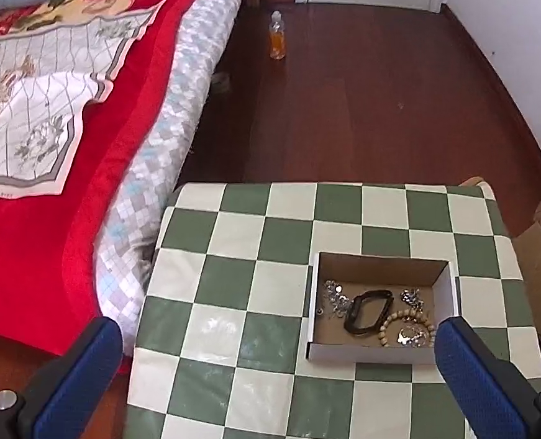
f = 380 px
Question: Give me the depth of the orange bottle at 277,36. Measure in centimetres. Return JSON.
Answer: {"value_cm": 153}

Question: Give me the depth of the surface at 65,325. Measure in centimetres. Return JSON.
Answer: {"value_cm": 54}

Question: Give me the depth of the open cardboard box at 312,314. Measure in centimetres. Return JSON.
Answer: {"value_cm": 41}

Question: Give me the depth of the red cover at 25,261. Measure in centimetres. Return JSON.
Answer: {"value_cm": 49}

